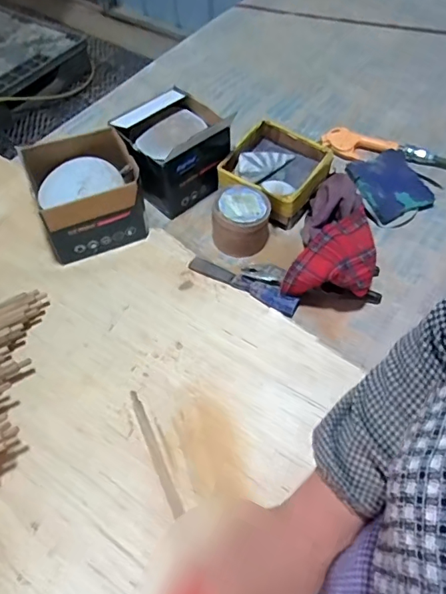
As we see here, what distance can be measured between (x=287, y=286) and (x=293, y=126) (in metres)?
0.368

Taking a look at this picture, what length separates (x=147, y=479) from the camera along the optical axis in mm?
529

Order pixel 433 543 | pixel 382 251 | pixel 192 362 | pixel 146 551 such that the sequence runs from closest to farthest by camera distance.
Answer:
pixel 433 543 < pixel 146 551 < pixel 192 362 < pixel 382 251

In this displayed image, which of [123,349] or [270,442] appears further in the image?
[123,349]

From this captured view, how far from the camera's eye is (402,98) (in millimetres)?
851

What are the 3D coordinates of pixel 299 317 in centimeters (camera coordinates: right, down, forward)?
(10.3, 2.7, 62.3)

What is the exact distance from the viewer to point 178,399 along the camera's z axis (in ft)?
1.884

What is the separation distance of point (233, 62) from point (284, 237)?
0.456 meters

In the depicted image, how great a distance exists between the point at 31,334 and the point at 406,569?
52.4cm

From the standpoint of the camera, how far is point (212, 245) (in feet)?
2.278

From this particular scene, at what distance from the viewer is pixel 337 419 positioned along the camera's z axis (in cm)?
38.7

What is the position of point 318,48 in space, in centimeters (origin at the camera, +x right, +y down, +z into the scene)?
(19.6, -51.1, 92.2)

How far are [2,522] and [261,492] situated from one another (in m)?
0.270

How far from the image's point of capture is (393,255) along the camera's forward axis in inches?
26.17

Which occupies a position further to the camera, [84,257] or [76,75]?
[76,75]

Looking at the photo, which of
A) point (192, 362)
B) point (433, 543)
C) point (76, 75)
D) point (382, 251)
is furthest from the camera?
point (76, 75)

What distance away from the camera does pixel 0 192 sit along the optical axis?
740 mm

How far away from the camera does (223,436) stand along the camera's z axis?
54.8 centimetres

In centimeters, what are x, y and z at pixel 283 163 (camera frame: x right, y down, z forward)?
(9.6, -21.3, 72.7)

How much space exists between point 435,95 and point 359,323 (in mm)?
526

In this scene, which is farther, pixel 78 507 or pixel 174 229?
pixel 174 229

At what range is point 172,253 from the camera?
68.7cm

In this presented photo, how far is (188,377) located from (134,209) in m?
0.246
